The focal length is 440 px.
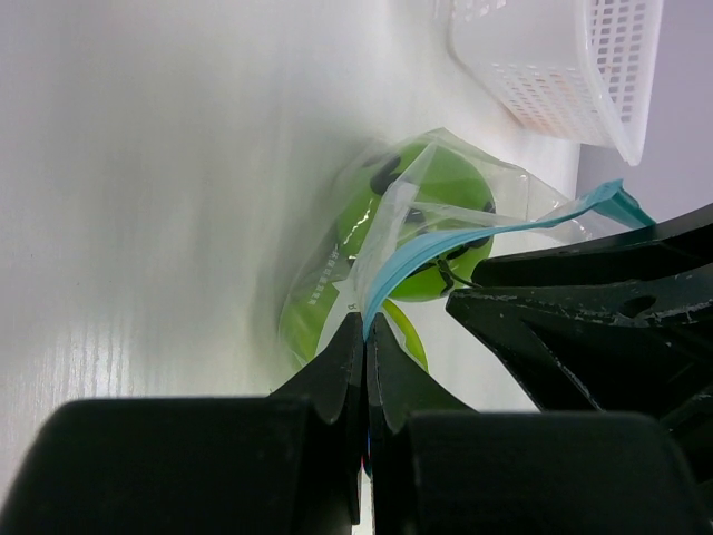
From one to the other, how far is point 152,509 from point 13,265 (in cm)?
14.3

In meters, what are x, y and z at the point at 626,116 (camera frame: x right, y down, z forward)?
(0.263, -0.151, 0.428)

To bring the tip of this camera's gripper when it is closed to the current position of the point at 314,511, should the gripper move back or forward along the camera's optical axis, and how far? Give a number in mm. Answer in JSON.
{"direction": "back", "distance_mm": 102}

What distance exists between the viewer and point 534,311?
0.140 metres

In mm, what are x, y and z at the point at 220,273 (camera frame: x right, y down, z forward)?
(-63, 2, 193)

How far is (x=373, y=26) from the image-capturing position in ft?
0.837

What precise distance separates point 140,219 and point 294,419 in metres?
0.154

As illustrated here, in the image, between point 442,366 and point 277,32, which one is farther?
point 442,366

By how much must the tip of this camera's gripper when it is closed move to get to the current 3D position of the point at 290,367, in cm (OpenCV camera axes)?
(-3.9, 3.3, 8.2)

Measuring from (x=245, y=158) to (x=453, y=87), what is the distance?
0.206 meters

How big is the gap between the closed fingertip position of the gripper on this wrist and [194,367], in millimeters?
86

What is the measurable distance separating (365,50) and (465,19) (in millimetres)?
101

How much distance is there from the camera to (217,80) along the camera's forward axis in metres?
0.182

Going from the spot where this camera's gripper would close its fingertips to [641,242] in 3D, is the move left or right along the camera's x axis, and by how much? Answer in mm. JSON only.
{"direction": "right", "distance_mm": 88}

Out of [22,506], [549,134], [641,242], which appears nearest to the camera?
[22,506]

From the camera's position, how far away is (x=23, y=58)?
13.2 cm

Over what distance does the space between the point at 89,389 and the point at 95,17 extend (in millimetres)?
129

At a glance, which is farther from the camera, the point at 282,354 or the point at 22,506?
the point at 282,354

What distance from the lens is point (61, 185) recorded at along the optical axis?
5.62 inches

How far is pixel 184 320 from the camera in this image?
181 mm

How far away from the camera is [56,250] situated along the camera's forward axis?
0.470 feet

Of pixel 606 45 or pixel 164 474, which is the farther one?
pixel 606 45

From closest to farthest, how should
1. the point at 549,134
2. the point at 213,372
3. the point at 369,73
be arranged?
the point at 213,372 → the point at 369,73 → the point at 549,134

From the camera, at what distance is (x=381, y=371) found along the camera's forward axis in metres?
0.092

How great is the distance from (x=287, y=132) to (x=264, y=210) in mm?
41

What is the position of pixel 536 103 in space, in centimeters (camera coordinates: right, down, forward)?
(14.2, -13.5, 35.2)

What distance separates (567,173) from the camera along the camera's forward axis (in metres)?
0.600
